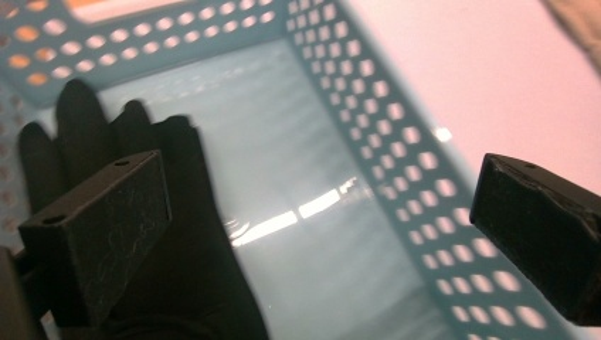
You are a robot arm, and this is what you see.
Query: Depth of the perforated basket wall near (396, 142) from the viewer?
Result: 16.8 centimetres
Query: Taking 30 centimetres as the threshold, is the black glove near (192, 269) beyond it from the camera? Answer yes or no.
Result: no
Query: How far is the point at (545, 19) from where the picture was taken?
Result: 30.0 centimetres
